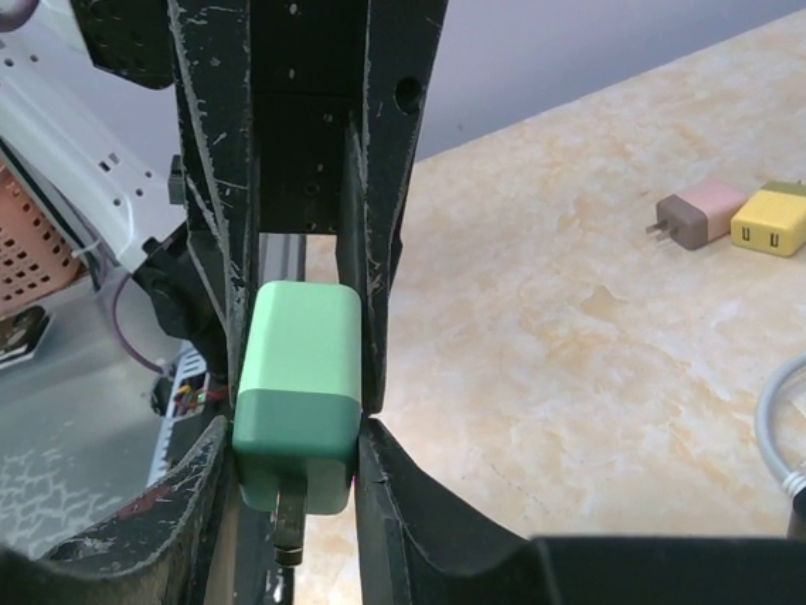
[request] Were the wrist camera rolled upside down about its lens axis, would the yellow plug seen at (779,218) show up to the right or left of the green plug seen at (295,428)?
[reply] Left
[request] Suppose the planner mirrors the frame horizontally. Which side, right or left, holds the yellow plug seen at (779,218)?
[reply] Left
